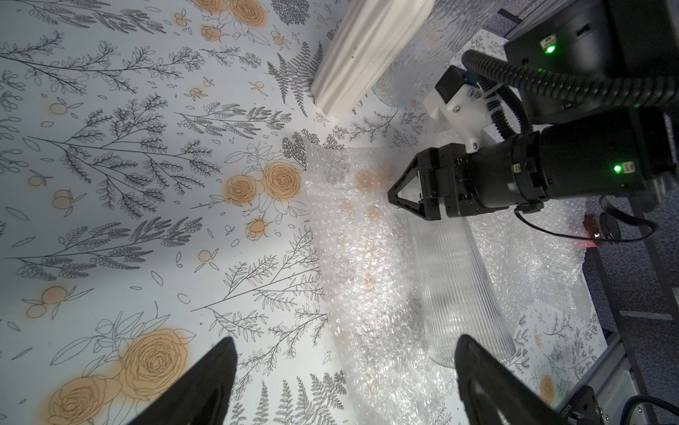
How far is the bubble wrap @ (399, 385) laterally from where the fingertips are? Give it in mm.
Answer:
Right by 63 mm.
depth from camera for the bubble wrap @ (399, 385)
Give it in mm.
Answer:
264 mm.
